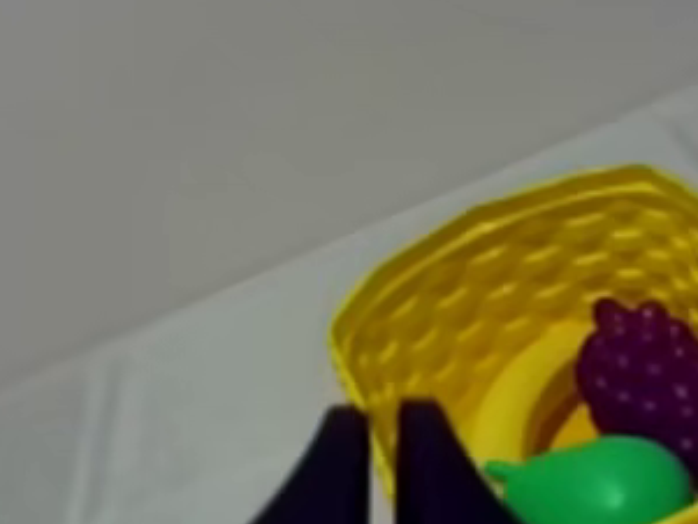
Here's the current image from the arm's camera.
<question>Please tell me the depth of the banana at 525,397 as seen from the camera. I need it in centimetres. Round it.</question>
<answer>42</answer>
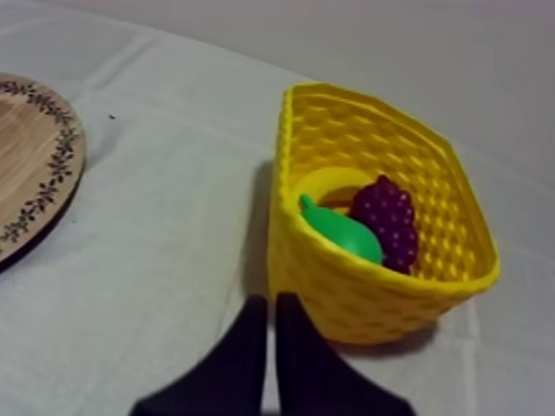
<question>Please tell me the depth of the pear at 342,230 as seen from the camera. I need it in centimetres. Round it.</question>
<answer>32</answer>
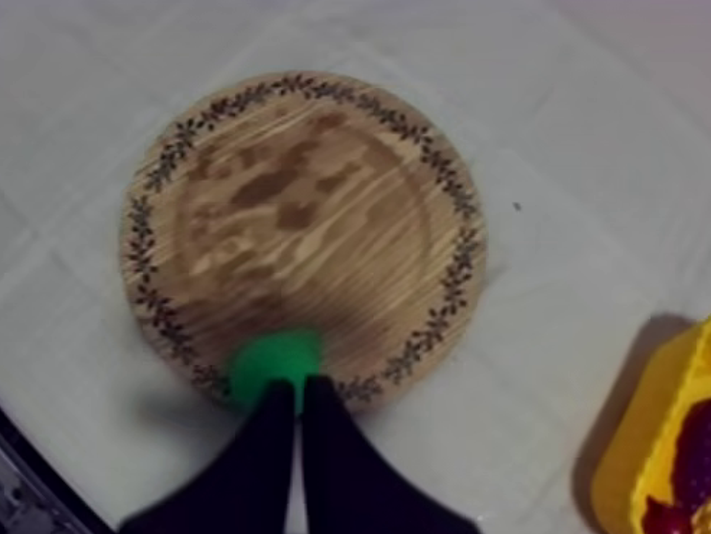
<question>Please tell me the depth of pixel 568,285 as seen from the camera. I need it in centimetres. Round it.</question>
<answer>48</answer>
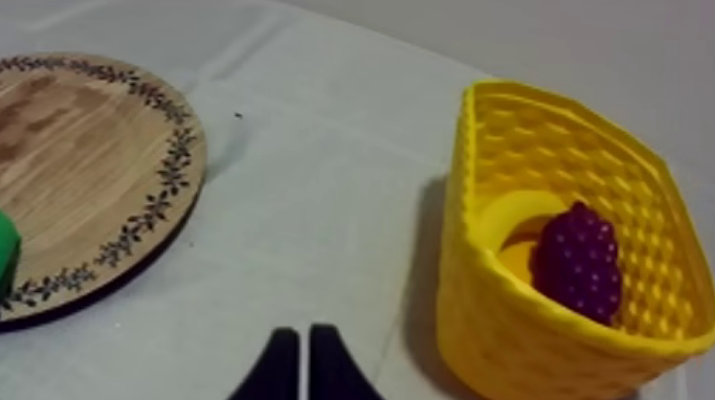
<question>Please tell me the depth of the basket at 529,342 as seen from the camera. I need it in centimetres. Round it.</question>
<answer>25</answer>
